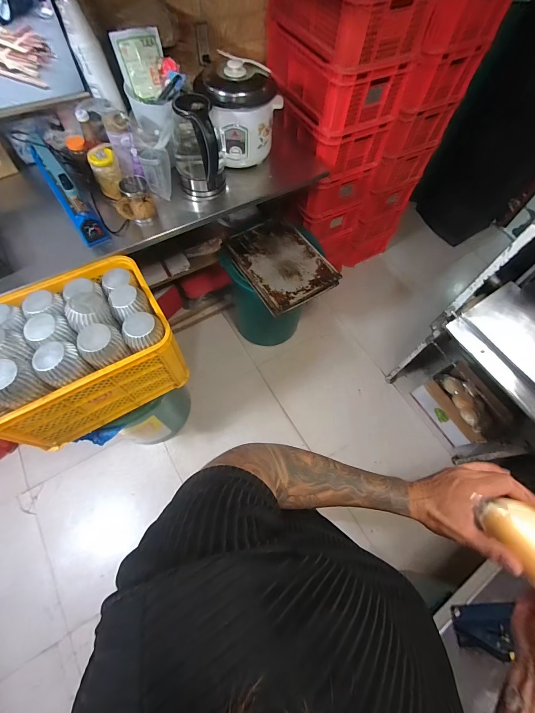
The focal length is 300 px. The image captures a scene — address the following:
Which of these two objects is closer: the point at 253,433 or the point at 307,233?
the point at 307,233

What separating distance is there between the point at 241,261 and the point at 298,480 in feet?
3.34

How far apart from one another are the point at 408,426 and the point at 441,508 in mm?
1249

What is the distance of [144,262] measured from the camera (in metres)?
1.29

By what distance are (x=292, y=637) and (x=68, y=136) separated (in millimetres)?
1311

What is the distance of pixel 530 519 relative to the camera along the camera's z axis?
1.119ft

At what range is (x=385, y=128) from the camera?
44.70 inches

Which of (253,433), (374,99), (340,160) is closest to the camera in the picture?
(374,99)

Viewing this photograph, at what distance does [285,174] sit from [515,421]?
1404mm

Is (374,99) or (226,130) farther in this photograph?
(374,99)

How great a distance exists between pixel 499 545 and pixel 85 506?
154.1cm

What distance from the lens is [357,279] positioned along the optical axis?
1.70m

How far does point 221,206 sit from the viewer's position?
1.02 m

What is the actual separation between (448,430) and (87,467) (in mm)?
1680

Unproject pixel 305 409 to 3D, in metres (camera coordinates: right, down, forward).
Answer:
(0.193, 0.269, 1.526)

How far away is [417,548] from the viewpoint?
4.093 feet

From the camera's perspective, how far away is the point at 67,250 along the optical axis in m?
1.03

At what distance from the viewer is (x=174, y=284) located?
5.302 ft

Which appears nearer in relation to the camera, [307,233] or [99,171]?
[99,171]

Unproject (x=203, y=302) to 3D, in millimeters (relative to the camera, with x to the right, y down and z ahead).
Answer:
(-366, -309, 1733)

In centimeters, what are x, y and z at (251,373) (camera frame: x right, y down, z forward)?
(-8.7, 8.9, 160.8)

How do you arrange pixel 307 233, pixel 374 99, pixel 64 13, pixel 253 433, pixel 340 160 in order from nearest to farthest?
pixel 64 13, pixel 374 99, pixel 340 160, pixel 307 233, pixel 253 433

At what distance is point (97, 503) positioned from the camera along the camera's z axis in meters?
1.36
